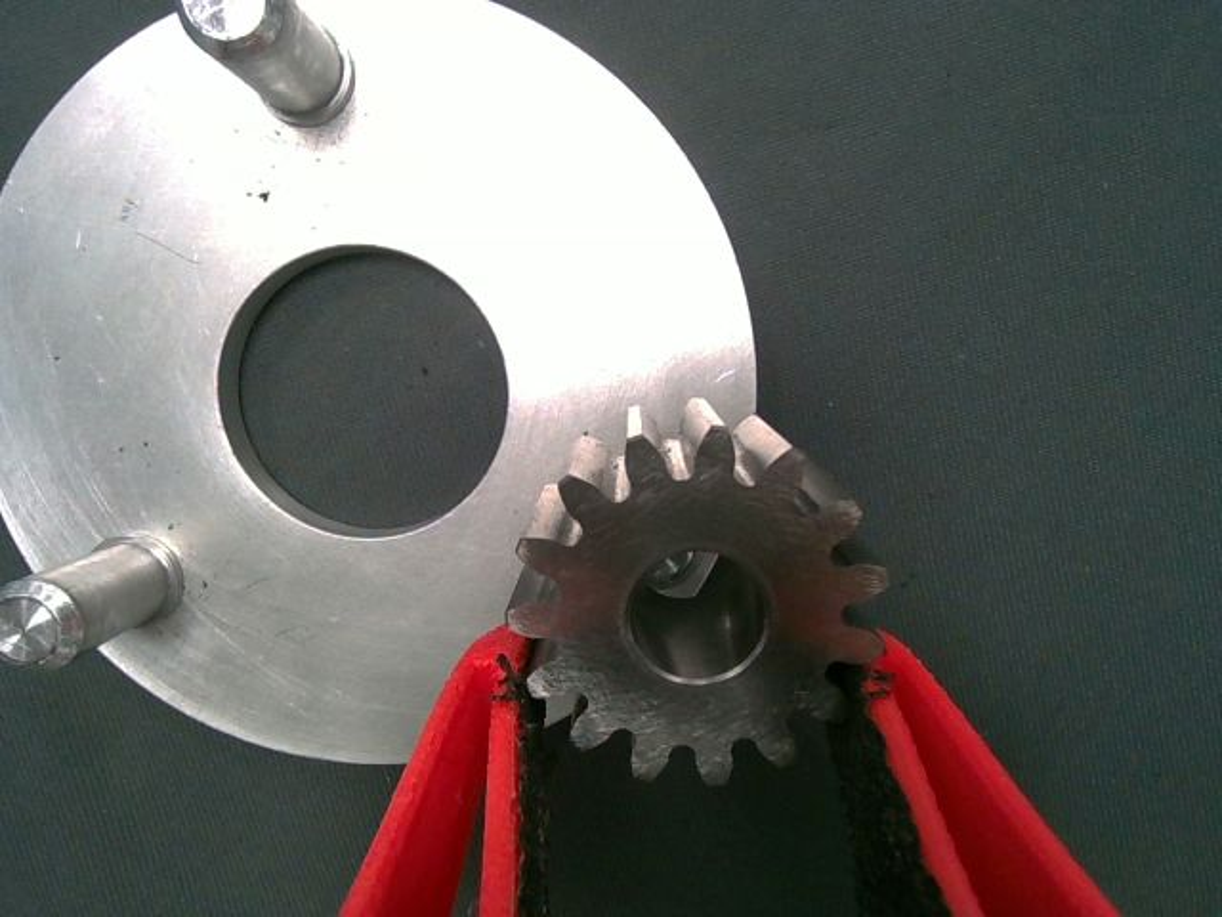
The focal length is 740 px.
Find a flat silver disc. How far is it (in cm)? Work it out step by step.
Pixel: (182, 365)
Edges: (129, 533), (596, 66)
Span in the image = √((596 − 129)² + (533 − 66)²) = 660 px
True span ≈ 11.4 cm
Distance = focal length × true span / span in the image = 740 × 11.4 / 660 = 12.8 cm
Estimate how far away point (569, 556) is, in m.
0.078
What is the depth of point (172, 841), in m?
0.142
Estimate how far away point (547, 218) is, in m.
0.124
